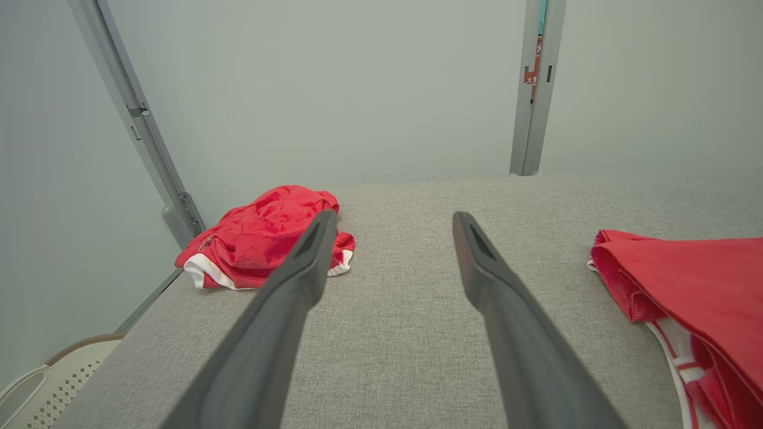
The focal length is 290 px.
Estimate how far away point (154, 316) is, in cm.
30.0
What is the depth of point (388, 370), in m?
0.21
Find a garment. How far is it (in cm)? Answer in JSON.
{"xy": [231, 257], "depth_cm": 29.2}
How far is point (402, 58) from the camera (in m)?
0.66
